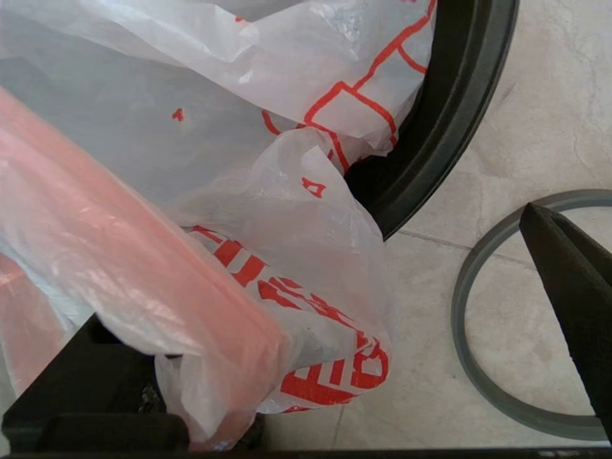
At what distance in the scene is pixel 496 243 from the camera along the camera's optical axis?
0.385 meters

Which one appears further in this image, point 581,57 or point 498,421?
point 498,421

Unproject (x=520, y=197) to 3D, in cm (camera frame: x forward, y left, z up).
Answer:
(37.2, -20.4, 3.1)

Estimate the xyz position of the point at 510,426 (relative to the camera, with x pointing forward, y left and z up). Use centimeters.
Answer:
(42.9, -22.5, -21.7)

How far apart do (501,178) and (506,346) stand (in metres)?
0.175

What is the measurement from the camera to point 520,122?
35.8cm

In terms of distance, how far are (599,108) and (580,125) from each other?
0.021m

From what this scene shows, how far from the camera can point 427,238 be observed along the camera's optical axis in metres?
0.400

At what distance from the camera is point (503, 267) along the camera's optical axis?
0.389m

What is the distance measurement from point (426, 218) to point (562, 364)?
0.209 meters

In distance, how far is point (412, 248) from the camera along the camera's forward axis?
40.5 cm

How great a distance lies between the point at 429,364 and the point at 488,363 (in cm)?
6.2

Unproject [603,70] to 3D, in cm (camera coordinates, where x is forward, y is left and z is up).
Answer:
(33.0, -25.7, 13.8)

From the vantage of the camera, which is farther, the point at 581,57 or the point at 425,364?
the point at 425,364

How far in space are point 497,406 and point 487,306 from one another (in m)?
0.109

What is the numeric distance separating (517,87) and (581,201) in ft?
0.392

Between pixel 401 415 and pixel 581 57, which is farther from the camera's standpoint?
pixel 401 415

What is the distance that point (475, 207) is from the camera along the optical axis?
38.5 centimetres

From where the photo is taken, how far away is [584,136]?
0.345 meters

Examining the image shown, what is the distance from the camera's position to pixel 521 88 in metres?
0.352

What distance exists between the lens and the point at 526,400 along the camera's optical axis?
416 mm
